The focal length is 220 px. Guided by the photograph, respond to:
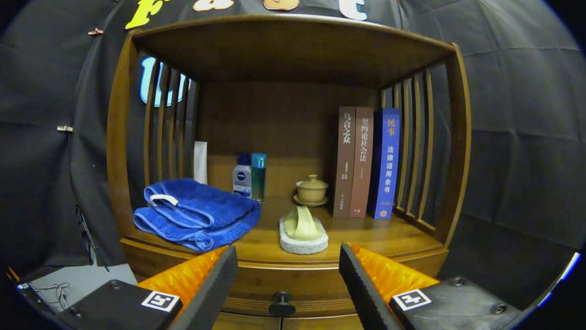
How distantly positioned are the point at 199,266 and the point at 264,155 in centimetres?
40.8

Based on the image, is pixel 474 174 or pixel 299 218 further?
pixel 474 174

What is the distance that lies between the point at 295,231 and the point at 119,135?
12.25 inches

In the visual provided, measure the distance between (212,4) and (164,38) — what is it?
965mm

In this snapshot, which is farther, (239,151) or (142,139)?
(142,139)

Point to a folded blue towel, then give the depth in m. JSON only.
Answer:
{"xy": [197, 214], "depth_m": 0.305}

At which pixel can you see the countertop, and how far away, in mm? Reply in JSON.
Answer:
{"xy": [386, 237], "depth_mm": 339}

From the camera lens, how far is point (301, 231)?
303mm

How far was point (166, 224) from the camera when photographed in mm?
284

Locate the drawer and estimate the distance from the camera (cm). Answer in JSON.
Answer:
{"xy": [291, 285], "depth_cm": 25.9}

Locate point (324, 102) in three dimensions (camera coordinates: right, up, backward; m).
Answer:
(0.086, 0.192, -0.573)

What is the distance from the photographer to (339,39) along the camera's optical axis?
0.932ft

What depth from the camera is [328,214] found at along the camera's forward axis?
1.514ft

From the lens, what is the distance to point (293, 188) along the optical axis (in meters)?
0.595

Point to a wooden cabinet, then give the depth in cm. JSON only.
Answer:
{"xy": [123, 130], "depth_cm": 25.9}

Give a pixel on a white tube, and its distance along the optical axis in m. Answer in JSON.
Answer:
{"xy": [200, 162], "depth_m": 0.498}

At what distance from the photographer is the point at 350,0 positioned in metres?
0.886

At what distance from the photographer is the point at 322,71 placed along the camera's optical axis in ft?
1.505

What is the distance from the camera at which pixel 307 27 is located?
0.251 meters

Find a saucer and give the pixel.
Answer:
(311, 202)

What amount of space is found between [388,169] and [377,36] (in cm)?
28.9

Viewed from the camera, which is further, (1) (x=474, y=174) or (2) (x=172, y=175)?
(1) (x=474, y=174)

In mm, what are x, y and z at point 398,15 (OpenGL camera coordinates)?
(644, 1028, -914)
